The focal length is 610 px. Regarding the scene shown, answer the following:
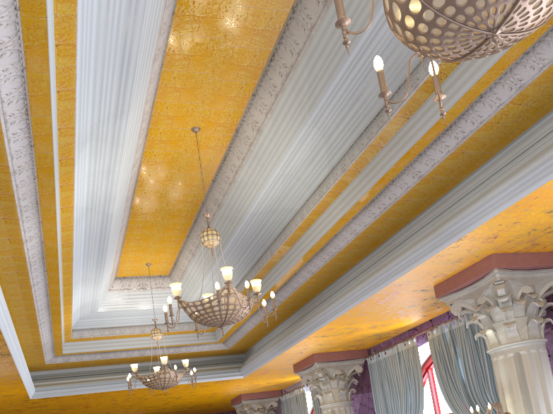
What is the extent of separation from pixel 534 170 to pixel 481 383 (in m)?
3.89

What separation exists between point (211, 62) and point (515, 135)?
259 centimetres

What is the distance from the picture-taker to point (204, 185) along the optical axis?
25.3 feet

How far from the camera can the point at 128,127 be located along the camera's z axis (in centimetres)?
549

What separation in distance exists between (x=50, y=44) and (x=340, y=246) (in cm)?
406

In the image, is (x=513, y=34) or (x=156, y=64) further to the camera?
(x=156, y=64)

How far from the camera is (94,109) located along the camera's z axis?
5.07 meters

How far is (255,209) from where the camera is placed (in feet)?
24.1

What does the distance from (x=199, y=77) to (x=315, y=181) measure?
5.21 ft

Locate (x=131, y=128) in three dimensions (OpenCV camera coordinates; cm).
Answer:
(-127, -65, 565)

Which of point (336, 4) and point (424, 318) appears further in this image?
point (424, 318)

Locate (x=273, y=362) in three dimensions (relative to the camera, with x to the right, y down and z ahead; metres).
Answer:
(-0.05, 2.69, 10.42)

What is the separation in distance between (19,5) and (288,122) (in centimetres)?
300

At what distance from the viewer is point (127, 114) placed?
207 inches

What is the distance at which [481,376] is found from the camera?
7.57 metres

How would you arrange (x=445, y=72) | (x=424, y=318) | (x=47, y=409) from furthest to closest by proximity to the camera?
(x=47, y=409) → (x=424, y=318) → (x=445, y=72)

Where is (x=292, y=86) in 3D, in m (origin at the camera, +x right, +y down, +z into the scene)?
(0.14, -1.00, 5.68)

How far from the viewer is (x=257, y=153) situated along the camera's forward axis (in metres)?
6.61

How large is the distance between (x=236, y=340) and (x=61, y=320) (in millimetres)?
3591

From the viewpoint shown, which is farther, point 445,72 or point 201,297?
point 201,297

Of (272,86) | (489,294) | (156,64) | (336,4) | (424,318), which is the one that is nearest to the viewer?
(336,4)

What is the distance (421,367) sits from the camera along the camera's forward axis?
9774 mm

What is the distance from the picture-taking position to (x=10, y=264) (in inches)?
236
